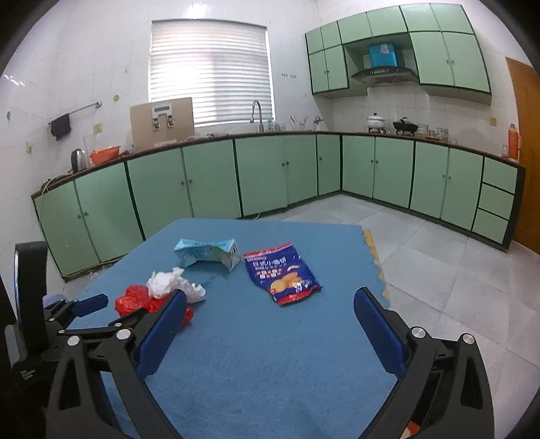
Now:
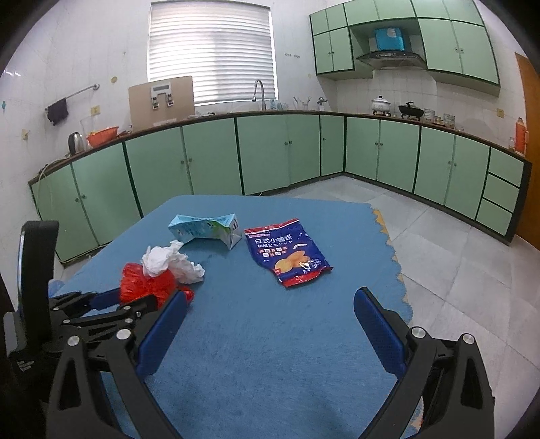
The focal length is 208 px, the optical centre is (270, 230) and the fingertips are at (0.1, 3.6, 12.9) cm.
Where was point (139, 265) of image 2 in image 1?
[143, 287]
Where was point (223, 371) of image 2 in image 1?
[226, 377]
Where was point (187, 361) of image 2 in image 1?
[194, 369]
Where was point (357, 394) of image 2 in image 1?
[343, 397]
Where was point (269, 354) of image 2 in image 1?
[266, 362]
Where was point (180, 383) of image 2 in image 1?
[188, 388]
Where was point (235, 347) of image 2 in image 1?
[236, 357]
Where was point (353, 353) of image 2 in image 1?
[339, 360]
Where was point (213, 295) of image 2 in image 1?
[215, 312]
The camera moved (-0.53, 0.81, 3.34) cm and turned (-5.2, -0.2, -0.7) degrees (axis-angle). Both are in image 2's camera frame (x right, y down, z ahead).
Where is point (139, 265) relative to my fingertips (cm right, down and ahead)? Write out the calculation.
In image 1: (143, 287)
Lens distortion: too large to triangulate
Depth ≈ 21.0 cm
Right of the camera ≈ -15.7 cm
Down from the camera ≈ 4.2 cm
From the fingertips = (right, down, depth) - fingertips = (-15.7, 4.2, 21.0) - (0.1, 3.6, 12.9) = (-15.8, 0.6, 8.1) cm
If I closed now, would that point be between the fingertips? no
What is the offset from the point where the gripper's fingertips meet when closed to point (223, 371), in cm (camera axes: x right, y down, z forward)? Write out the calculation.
In image 1: (226, 377)
Lens distortion: too large to triangulate
Depth ≈ 15.1 cm
Right of the camera ≈ -4.2 cm
Down from the camera ≈ 12.6 cm
From the fingertips = (right, down, depth) - fingertips = (-4.2, 12.6, 15.1) - (0.1, 3.6, 12.9) = (-4.3, 9.0, 2.2) cm
If I closed now, would that point be between the fingertips? no
